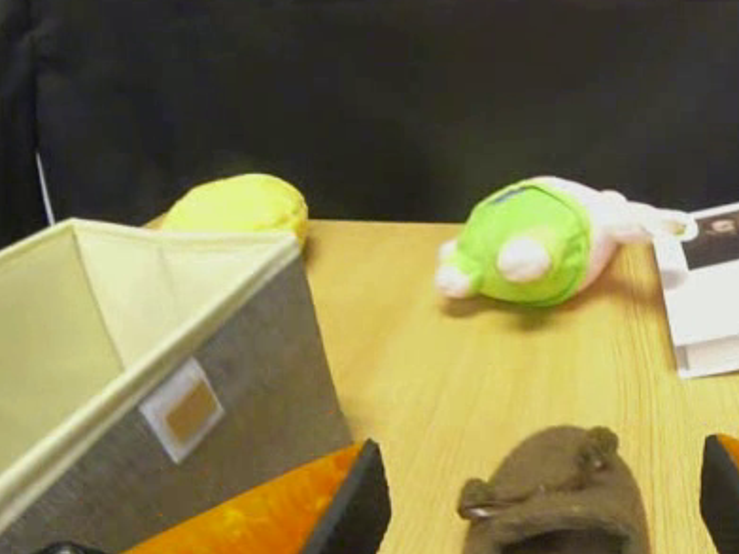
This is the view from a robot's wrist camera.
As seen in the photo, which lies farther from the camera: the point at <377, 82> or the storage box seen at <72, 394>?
point at <377, 82>
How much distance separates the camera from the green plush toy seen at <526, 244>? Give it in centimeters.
44.6
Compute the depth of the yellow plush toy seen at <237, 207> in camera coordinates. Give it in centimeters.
60.0
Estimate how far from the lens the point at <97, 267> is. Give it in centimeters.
38.8
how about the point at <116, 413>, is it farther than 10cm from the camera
Yep.
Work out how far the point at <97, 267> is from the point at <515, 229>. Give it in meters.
0.303
